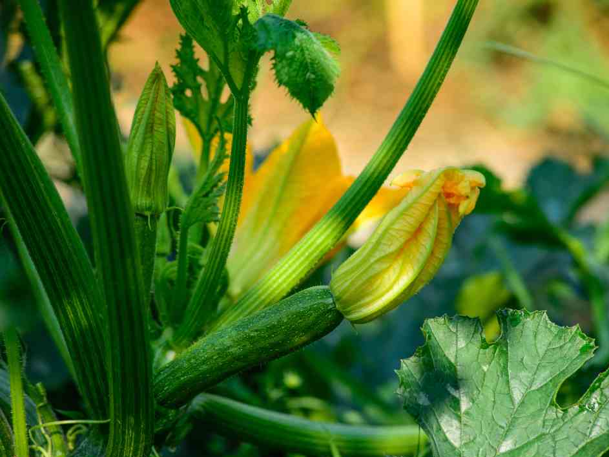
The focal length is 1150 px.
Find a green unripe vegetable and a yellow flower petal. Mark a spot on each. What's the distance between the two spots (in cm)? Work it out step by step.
Green unripe vegetable: at (248, 345), depth ≈ 57.9 cm
Yellow flower petal: at (289, 199), depth ≈ 67.9 cm
Offset across the image ≈ 7.9 cm
Depth offset = 67.9 - 57.9 = 10.0 cm
Distance = sqrt(offset across the image^2 + depth offset^2) = sqrt(7.9^2 + 10.0^2) = 12.7 cm
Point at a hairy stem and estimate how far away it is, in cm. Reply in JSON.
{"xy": [221, 233], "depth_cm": 59.0}
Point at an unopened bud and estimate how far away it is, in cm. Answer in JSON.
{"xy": [150, 147], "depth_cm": 58.2}
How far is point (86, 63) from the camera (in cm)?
48.0
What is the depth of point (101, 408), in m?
0.578
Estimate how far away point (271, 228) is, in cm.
68.0
